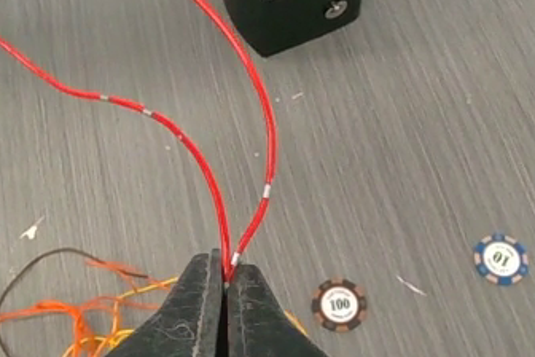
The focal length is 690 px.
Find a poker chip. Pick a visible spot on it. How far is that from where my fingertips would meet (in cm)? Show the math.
Where the fingertips would meet: at (223, 274), depth ≈ 14.9 cm
Poker chip: at (499, 254), depth ≈ 52.3 cm
Forward = object depth − fingertip depth = 52.3 − 14.9 = 37.4 cm
Right of the fingertips ≈ 20.2 cm
Down from the fingertips ≈ 2.7 cm
Total distance = √(forward² + right² + down²) = √(37.4² + 20.2² + 2.7²) = 42.6 cm
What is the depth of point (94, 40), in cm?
62.0
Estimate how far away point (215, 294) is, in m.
0.12
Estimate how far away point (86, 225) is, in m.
0.54
